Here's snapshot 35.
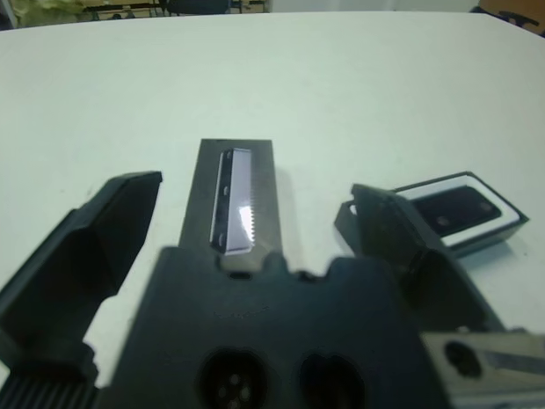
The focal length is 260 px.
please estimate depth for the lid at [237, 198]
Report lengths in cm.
The lid at [237, 198] lies at roughly 14.7 centimeters from the camera.

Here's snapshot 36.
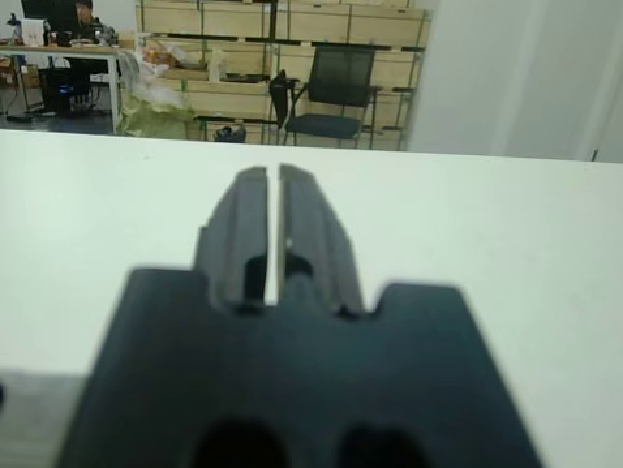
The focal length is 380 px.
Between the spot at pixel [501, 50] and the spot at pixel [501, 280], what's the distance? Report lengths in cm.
In the real scene, the spot at pixel [501, 50] and the spot at pixel [501, 280] are separated by 291.1 centimeters, point to point.

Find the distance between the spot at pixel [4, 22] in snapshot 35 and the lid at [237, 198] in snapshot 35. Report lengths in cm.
distance from the spot at pixel [4, 22] in snapshot 35 to the lid at [237, 198] in snapshot 35 is roughly 423.9 centimeters

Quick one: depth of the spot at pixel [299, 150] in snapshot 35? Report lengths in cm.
The range from the camera to the spot at pixel [299, 150] in snapshot 35 is 23.0 centimeters.

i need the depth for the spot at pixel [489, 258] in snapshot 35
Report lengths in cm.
From where the picture was taken, the spot at pixel [489, 258] in snapshot 35 is about 16.9 centimeters away.

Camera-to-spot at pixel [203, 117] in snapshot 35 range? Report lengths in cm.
The image puts the spot at pixel [203, 117] in snapshot 35 at a depth of 25.5 centimeters.

